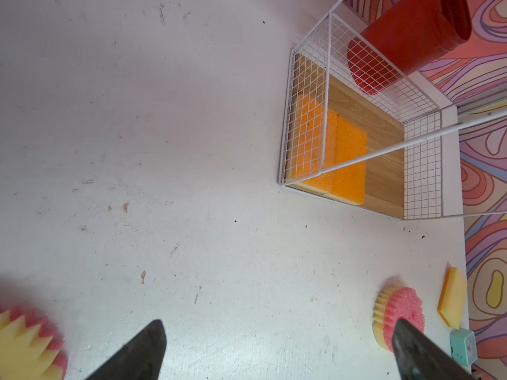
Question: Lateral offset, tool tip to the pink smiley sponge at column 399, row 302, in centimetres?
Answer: That's 20.5 cm to the right.

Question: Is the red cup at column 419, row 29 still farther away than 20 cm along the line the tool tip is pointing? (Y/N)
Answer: Y

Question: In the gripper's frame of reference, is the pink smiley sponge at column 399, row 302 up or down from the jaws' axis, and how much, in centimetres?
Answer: The gripper should go 22.5 cm down.

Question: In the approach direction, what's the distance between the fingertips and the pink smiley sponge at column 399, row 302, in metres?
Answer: 0.212 m more.

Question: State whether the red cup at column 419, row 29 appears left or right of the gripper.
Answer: The red cup at column 419, row 29? right.

